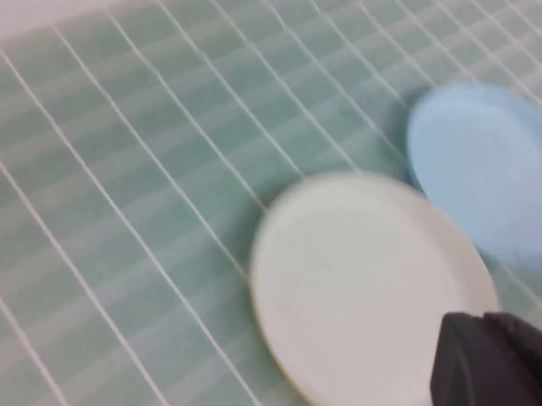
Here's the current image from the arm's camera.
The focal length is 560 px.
How much farther off is point (387, 133) than point (54, 177), in cm? A rough figure will do.
Answer: around 9 cm
How much farther off is point (389, 142) than the white plate located at (344, 275), in cm? A rough figure will do.
Answer: around 8 cm
How much farther off is point (487, 158) than point (351, 371), in cm? A rough figure will do.
Answer: around 16 cm
How much farther off is point (373, 256) than point (114, 331), in cm? A rough figure will do.
Answer: around 8 cm
